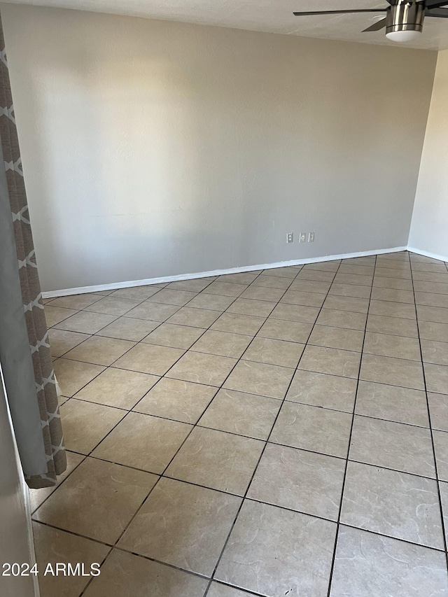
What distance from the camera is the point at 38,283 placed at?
122 cm

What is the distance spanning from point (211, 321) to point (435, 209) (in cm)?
336

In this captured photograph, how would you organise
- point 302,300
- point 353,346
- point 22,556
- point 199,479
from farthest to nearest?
point 302,300, point 353,346, point 199,479, point 22,556

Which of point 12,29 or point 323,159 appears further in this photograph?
point 323,159

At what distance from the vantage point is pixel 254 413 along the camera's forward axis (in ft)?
7.12

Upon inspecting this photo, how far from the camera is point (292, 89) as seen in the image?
13.7 ft

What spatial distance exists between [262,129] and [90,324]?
2.53 metres

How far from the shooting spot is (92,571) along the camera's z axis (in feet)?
4.53

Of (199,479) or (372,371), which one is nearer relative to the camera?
(199,479)

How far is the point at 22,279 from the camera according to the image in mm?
1131

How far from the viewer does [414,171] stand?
16.7 ft

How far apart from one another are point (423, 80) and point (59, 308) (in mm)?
4613

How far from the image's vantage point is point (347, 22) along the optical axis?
11.7 feet

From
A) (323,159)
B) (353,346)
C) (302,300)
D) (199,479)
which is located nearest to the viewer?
(199,479)

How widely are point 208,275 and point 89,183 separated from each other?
1478mm

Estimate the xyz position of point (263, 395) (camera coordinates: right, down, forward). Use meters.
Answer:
(0.22, 0.54, 2.32)

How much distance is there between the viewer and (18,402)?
120 cm

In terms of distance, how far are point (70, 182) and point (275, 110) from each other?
2110mm

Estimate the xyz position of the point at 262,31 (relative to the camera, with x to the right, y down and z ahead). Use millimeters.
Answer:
(354, -2472, 3879)

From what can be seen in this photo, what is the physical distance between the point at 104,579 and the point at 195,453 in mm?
631

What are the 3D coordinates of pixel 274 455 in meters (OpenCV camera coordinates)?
(0.22, 0.70, 1.88)

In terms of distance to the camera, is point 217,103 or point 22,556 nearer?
point 22,556

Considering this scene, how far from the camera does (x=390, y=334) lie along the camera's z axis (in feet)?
10.1
